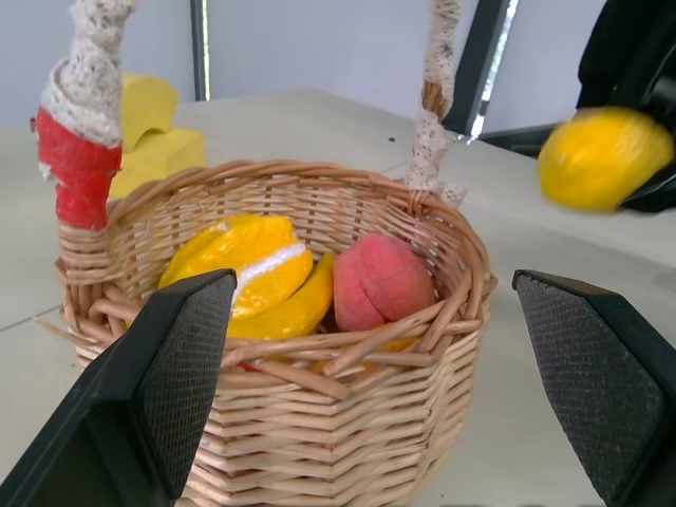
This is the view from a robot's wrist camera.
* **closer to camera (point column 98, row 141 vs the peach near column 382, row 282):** point column 98, row 141
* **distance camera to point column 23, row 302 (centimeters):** 28.1
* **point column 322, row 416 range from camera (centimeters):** 14.1
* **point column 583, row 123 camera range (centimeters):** 17.1
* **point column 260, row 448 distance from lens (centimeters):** 14.1
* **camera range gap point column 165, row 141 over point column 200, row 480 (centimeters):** 27.7
